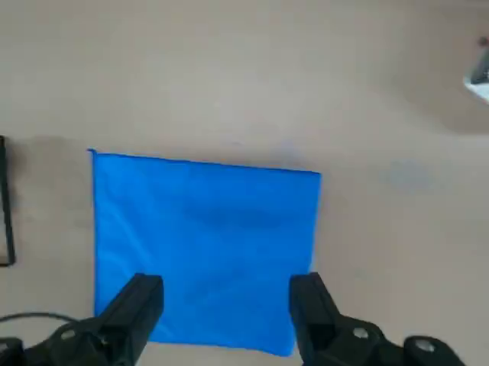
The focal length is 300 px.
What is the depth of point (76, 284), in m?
0.529
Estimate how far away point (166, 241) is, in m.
0.515
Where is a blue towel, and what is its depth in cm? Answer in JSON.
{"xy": [225, 232], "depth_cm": 51.4}
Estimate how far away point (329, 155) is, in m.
0.502
